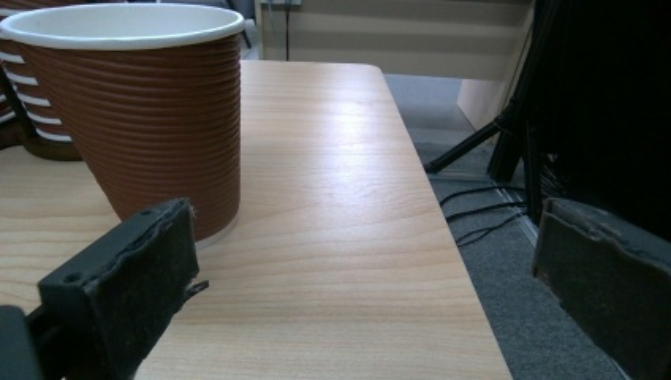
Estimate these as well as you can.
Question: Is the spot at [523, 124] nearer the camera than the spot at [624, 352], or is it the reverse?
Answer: the spot at [624, 352]

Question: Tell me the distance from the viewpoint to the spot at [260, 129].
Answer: 311 mm

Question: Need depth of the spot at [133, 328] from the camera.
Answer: 64 mm

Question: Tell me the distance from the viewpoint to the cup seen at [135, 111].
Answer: 128 mm

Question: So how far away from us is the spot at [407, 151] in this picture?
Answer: 287 mm

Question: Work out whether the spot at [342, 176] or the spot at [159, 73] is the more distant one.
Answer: the spot at [342, 176]

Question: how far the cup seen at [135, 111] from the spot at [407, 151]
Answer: 209 mm

